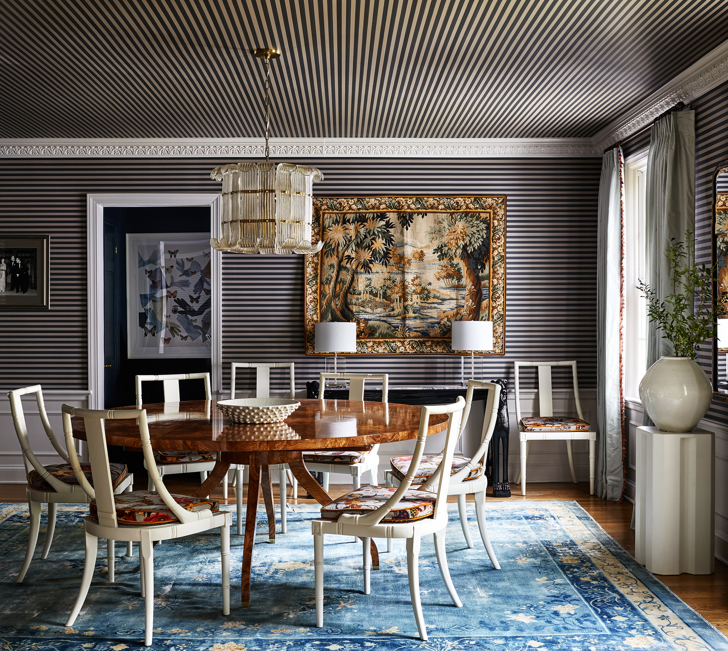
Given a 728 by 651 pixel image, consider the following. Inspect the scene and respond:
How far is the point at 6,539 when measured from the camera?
3943 mm

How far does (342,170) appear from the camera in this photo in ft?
18.1

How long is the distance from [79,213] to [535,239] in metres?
3.96

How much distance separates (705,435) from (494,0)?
246 centimetres

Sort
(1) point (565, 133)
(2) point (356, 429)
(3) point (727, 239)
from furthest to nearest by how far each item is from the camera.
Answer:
(1) point (565, 133), (3) point (727, 239), (2) point (356, 429)

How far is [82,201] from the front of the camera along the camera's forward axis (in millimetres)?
5500

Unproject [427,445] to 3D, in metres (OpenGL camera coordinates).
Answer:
(0.56, -1.05, -5.57)

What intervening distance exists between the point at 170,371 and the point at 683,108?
16.4ft

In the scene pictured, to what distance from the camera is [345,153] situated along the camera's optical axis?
18.0 feet

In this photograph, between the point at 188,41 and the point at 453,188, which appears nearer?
the point at 188,41

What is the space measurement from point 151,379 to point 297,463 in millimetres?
1627

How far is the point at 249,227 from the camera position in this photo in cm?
335

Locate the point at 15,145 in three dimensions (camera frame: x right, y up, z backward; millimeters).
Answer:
(-2974, 1540, -5430)

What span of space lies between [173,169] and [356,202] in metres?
1.61

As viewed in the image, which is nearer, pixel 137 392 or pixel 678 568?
pixel 678 568

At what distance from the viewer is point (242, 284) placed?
5.51 metres

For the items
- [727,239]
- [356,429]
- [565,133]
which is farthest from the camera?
[565,133]

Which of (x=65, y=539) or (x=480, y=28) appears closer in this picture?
(x=480, y=28)

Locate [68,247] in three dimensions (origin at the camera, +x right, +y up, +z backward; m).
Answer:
(-2.55, 0.67, -5.50)

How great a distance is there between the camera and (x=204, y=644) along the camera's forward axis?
2625 millimetres

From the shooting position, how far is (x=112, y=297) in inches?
238

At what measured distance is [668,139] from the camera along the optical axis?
13.3 feet

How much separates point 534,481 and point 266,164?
366 cm
